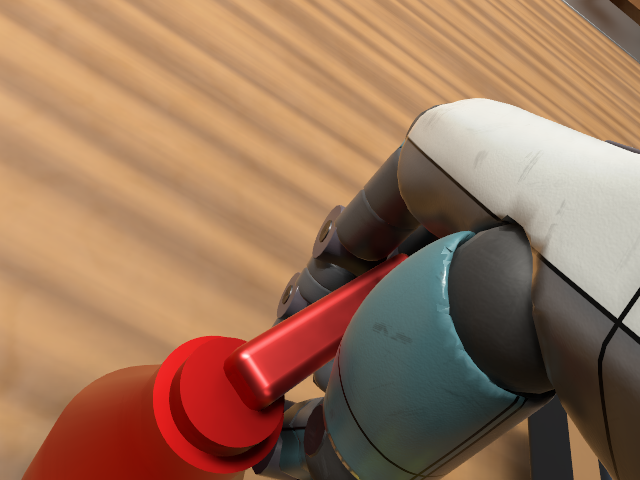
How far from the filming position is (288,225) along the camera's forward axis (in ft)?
1.242

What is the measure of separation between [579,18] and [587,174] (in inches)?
45.78

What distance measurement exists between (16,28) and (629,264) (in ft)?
1.246

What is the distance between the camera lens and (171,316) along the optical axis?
0.977 feet

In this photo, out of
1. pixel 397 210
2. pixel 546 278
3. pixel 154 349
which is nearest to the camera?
pixel 546 278

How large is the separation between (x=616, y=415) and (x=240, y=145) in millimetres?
348

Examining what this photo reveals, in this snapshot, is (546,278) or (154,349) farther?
(154,349)

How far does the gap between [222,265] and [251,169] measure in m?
0.086

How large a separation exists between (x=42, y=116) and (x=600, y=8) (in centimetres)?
173.7

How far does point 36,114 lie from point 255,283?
0.518ft

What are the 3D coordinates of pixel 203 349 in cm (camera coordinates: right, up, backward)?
(-2.9, -2.8, -14.2)

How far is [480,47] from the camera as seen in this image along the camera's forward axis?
2.403ft

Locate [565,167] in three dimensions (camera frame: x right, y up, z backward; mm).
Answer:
(41, 12, -95)

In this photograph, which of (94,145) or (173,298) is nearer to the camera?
(173,298)

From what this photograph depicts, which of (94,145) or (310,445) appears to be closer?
(310,445)

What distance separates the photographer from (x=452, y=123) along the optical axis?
0.133 meters

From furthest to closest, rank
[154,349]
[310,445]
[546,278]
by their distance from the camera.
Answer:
[154,349], [310,445], [546,278]

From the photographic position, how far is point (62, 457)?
16.5cm

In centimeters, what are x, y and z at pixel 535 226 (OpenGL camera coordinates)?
(3.5, 0.2, -9.2)

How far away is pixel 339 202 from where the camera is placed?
419 millimetres

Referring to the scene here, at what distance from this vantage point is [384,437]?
111 mm

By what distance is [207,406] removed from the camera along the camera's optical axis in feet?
0.442

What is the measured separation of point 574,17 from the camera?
1063mm
